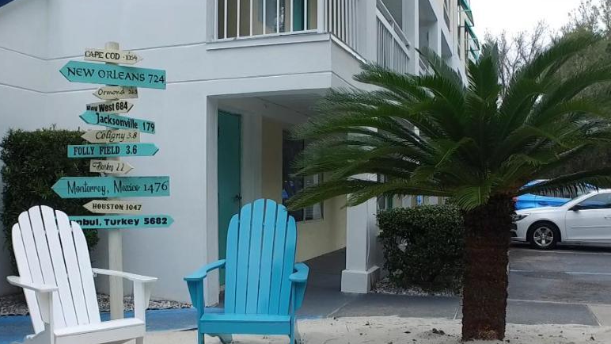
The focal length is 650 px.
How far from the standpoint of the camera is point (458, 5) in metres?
26.1

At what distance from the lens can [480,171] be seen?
4.45 m

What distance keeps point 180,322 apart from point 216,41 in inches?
122

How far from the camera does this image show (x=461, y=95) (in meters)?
4.20

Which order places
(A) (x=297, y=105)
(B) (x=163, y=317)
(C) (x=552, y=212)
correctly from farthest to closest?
(C) (x=552, y=212), (A) (x=297, y=105), (B) (x=163, y=317)

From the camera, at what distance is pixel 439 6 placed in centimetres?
1813

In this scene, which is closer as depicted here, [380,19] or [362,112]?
[362,112]

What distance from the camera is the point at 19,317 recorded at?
6.49 metres

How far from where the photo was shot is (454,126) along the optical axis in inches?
170

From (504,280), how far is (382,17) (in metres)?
5.84

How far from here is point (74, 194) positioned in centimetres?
484

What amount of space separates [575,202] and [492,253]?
9.95 meters

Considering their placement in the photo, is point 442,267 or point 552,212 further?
point 552,212

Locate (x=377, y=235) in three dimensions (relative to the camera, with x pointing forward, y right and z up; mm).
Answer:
(8713, 956, -847)

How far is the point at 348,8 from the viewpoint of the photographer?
817cm

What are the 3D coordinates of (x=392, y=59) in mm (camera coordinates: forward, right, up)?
(10577, 1383, 1787)

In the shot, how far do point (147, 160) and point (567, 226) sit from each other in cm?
941

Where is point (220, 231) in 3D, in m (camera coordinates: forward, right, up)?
(8.69, -1.15, -0.80)

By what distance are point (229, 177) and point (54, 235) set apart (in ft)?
14.5

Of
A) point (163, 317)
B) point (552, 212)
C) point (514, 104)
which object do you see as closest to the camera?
point (514, 104)

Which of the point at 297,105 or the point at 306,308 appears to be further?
the point at 297,105

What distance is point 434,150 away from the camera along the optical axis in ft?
15.0

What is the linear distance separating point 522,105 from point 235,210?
18.0 feet
